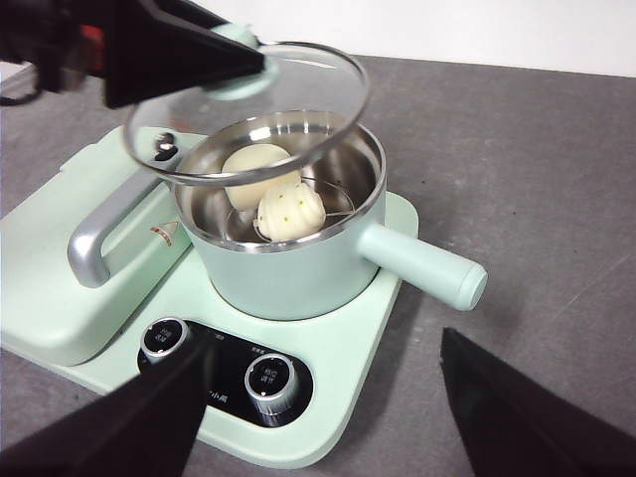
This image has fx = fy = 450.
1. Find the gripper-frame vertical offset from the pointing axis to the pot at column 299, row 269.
5.7 cm down
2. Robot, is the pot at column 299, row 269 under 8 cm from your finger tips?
no
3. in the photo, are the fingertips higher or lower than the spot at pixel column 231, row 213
lower
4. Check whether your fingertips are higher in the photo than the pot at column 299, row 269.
no
